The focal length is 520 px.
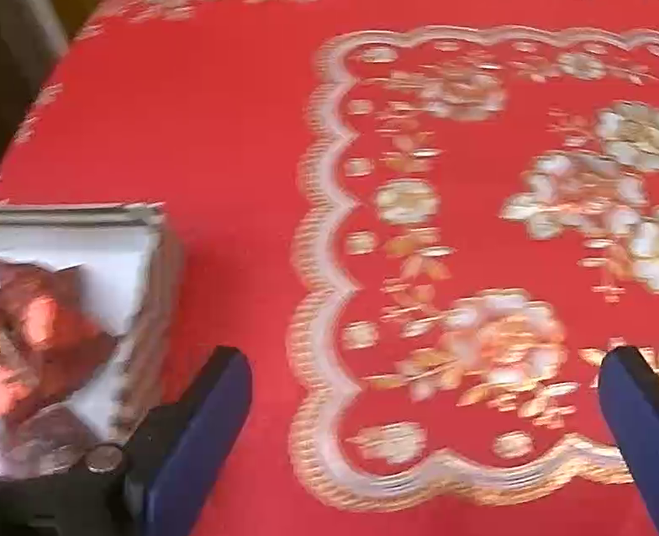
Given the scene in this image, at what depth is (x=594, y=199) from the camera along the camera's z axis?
23.0 centimetres

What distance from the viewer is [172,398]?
0.214 m

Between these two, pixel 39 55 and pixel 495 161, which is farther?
pixel 39 55

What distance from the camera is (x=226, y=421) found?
0.108 metres

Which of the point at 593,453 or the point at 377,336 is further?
the point at 377,336

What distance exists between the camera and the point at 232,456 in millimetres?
199

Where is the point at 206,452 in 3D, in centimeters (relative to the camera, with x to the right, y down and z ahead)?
(-2.5, 3.7, 9.7)

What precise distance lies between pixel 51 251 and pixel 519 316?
0.240m

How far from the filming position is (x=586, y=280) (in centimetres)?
21.1

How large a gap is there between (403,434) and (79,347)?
5.56 inches

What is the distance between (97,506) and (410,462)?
14.0 centimetres

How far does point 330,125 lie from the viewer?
0.905 feet

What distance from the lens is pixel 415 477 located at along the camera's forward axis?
184 mm

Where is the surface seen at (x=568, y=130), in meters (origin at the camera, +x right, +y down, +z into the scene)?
(0.130, -0.075, 0.253)

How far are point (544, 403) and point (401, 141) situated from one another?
0.495 feet

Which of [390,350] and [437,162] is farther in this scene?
[437,162]

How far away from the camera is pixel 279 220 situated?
0.251 metres

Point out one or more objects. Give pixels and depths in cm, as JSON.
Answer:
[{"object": "striped box", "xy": [164, 257], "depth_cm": 21.9}]
